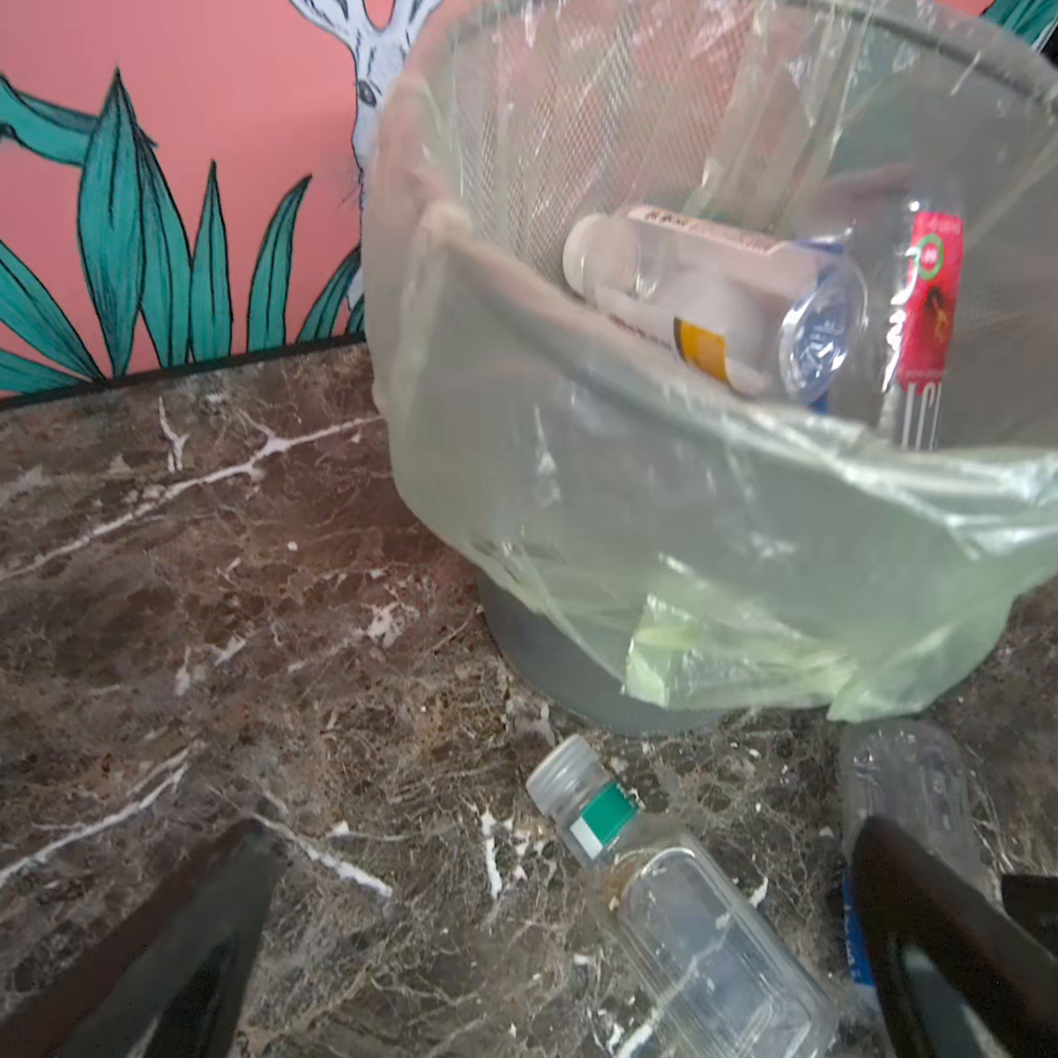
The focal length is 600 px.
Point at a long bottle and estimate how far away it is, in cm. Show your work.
Location: (741, 1001)
Endpoints: (626, 954), (724, 872)
Span in the image = sqrt((724 - 626)^2 + (954 - 872)^2) = 128 px
True span ≈ 5.7 cm
Depth = focal length * true span / span in the image = 600 * 5.7 / 128 = 26.7 cm
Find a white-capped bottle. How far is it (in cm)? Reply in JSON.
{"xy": [752, 302], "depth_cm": 22.9}
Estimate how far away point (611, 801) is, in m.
0.30
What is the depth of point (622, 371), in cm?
11.4
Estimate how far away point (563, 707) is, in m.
0.37
